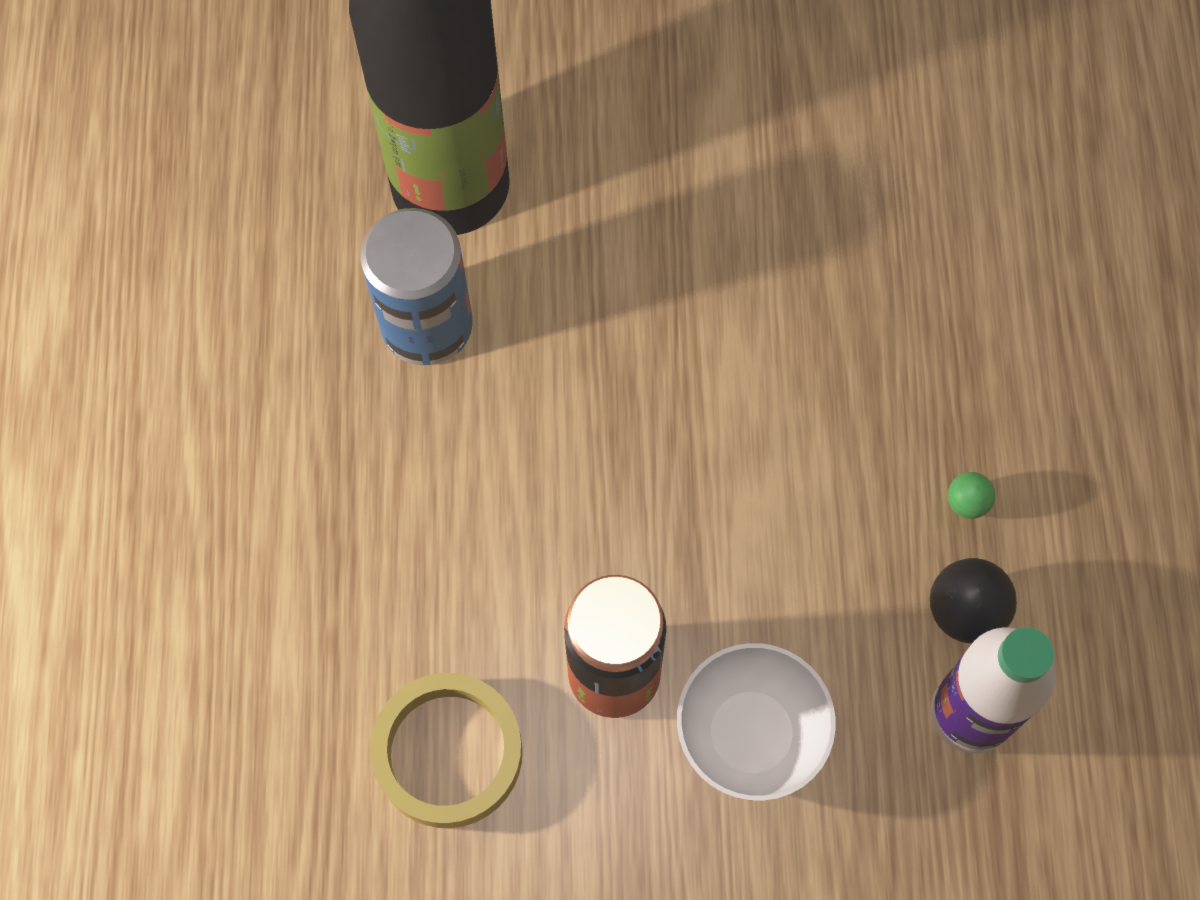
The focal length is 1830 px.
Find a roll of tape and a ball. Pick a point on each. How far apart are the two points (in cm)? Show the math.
Roll of tape: at (412, 701), depth ≈ 119.6 cm
Ball: at (972, 599), depth ≈ 118.3 cm
Offset in the image plane ≈ 37.1 cm
Depth offset = 119.6 − 118.3 = 1.3 cm
Straight-line distance = √(offset in the image plane² + depth offset²) = √(37.1² + 1.3²) = 37.1 cm
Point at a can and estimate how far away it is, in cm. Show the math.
Location: (417, 285)
Edge pixels: (371, 298), (464, 275)
Apparent size = √((464 − 371)² + (298 − 275)²) = 96 px
Real size ≈ 6.3 cm
Distance from the camera = focal length × real size / apparent size = 1830 × 6.3 / 96 = 120.1 cm
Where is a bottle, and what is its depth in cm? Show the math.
Location: (994, 689)
Edge pixels: (963, 656), (1027, 720)
Apparent size = √((1027 − 963)² + (720 − 656)²) = 91 px
Real size ≈ 5.3 cm
Distance from the camera = focal length × real size / apparent size = 1830 × 5.3 / 91 = 106.6 cm
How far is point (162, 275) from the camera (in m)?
1.32
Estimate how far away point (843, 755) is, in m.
1.21
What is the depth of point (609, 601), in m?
1.09
